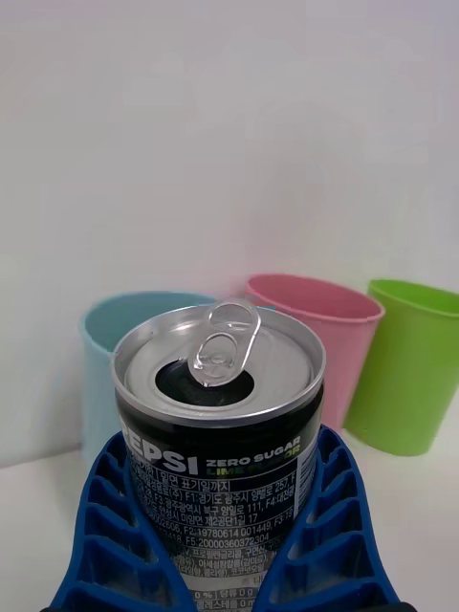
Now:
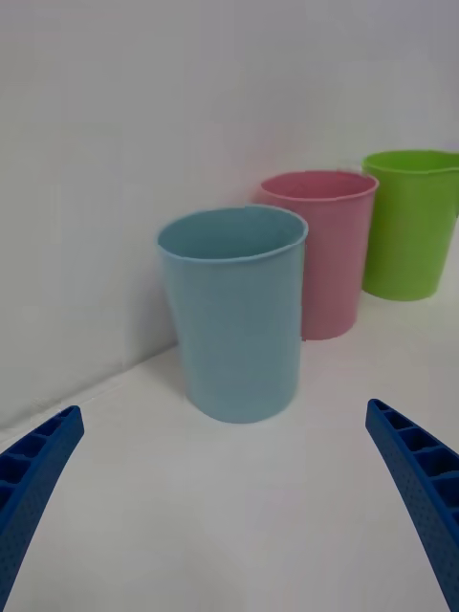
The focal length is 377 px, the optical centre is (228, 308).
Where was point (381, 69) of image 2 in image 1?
[402, 196]
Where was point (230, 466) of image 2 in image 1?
out of view
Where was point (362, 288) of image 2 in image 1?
[344, 427]
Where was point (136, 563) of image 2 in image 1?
out of view
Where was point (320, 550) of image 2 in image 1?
out of view
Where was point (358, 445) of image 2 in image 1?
out of view
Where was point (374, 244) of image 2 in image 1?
[367, 378]
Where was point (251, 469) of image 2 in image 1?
out of view
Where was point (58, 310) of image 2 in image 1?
out of view
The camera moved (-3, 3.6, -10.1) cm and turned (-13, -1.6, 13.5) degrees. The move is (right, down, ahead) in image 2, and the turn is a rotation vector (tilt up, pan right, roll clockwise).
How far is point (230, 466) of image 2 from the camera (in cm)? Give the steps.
Same point in image 1: out of view, so can't triangulate
Estimated depth ≈ 41.6 cm
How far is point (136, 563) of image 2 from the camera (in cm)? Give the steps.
Same point in image 1: out of view, so can't triangulate
Estimated depth ≈ 34.0 cm
